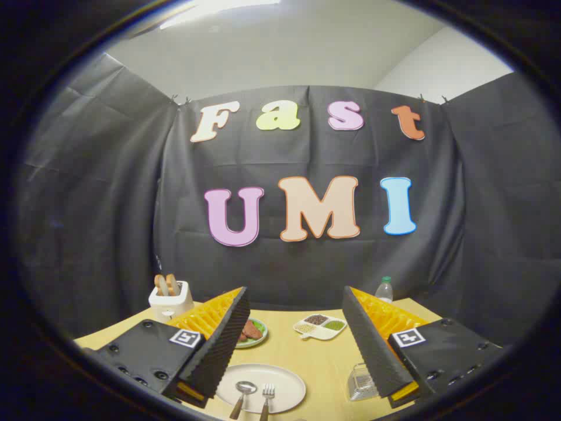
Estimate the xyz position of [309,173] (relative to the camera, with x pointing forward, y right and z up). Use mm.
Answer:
(904, 137, 204)

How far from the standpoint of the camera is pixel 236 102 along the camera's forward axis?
1052 millimetres

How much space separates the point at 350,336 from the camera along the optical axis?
0.46m

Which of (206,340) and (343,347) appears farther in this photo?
(343,347)

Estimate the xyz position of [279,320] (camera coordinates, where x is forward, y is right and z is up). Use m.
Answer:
(0.629, -0.018, -0.484)

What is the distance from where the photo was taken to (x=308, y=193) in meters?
0.88

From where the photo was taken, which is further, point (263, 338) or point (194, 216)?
point (194, 216)

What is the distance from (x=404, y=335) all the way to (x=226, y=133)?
1.18 m

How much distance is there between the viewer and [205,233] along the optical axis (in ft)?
3.01

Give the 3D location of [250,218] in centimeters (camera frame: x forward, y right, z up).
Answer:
(89.9, -14.0, -4.2)

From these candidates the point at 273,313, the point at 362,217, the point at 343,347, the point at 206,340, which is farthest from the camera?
the point at 362,217

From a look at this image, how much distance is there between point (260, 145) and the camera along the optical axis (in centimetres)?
96.5

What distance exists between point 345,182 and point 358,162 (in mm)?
146

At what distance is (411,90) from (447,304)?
1868 millimetres

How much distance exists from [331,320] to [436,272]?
0.65 metres

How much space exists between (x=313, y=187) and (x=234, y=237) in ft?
1.52

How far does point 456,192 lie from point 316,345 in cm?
109.7

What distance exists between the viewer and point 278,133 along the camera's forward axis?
965mm

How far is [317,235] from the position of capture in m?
0.85

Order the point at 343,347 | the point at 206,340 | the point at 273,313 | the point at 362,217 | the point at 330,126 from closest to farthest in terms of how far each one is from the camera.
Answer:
1. the point at 206,340
2. the point at 343,347
3. the point at 273,313
4. the point at 362,217
5. the point at 330,126

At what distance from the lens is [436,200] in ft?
2.48

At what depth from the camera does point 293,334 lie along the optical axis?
0.52 meters

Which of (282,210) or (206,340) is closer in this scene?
(206,340)
